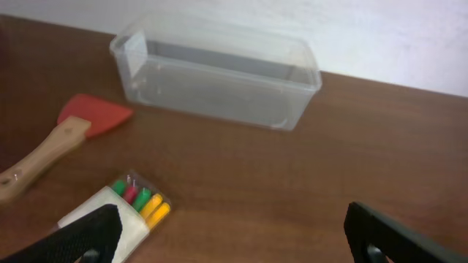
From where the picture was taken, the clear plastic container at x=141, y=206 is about 0.256 meters away.
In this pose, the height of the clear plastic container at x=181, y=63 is 0.100 meters.
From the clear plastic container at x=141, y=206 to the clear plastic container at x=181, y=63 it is 0.196 meters.
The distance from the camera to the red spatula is 0.343 meters.
